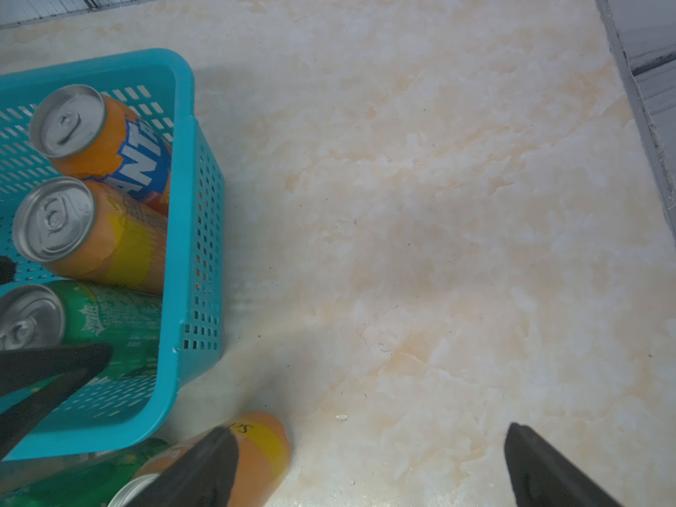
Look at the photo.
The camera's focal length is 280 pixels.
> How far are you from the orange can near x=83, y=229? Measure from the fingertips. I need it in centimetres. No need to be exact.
21 cm
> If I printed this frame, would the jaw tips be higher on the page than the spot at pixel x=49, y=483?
yes
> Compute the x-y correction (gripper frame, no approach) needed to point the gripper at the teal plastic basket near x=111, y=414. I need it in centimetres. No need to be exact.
left by 17 cm, down by 7 cm
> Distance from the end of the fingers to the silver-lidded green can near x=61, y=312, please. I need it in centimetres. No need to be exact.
20 cm
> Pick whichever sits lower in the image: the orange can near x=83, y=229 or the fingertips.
the fingertips
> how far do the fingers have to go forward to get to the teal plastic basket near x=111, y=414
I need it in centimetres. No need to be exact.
6 cm
